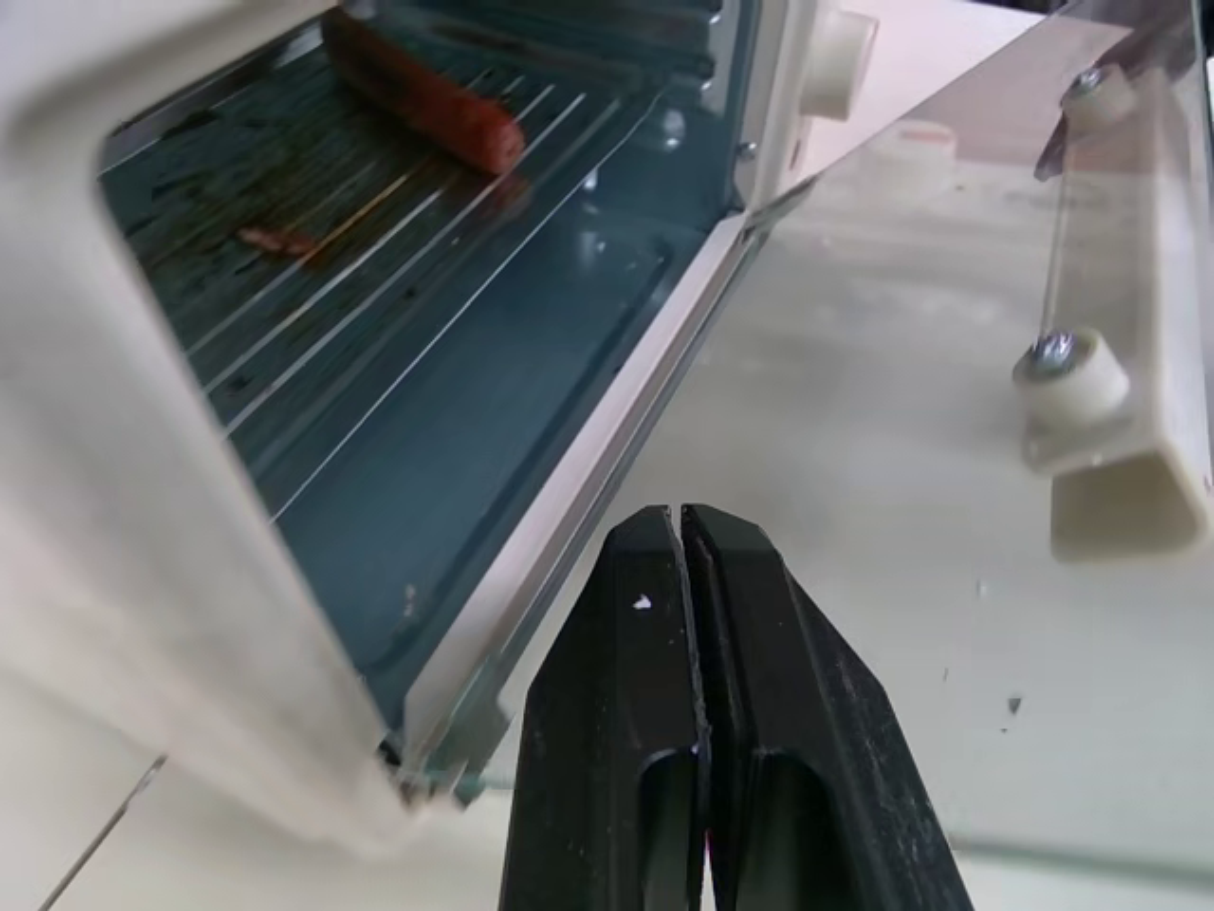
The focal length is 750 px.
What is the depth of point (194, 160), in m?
0.24
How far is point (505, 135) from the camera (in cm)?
23.2
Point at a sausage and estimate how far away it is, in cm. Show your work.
Location: (461, 122)
Endpoints: (402, 119), (431, 70)
Span in the image = sqrt((431 - 402)^2 + (119 - 70)^2) = 57 px
True span: about 1.8 cm
Depth = focal length * true span / span in the image = 750 * 1.8 / 57 = 23.7 cm
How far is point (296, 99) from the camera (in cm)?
26.4
